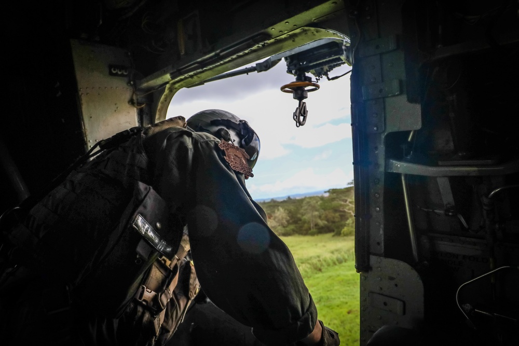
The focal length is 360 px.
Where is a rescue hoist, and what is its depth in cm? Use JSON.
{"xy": [300, 95], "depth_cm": 196.2}
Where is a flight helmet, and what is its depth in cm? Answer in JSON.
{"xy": [227, 130], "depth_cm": 127.6}
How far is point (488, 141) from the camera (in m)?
1.136
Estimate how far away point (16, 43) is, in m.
2.060
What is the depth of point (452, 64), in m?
1.153
